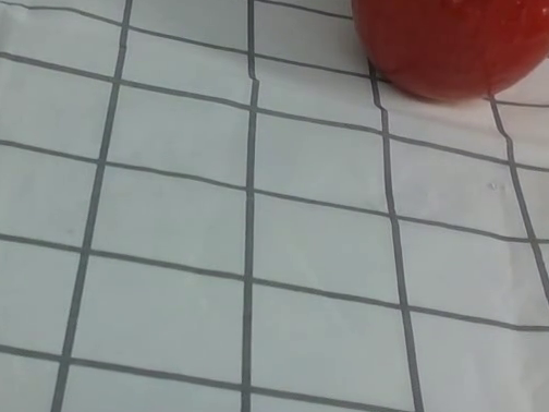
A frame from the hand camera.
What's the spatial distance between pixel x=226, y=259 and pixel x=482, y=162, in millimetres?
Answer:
Approximately 110 mm.
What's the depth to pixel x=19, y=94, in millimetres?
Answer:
Approximately 285 mm.
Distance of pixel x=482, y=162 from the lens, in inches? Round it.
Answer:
Approximately 13 in.
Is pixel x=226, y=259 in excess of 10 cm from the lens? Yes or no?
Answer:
Yes.
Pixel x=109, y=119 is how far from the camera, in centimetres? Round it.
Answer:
Approximately 29 cm.
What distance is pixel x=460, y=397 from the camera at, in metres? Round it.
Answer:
Approximately 0.25 m.
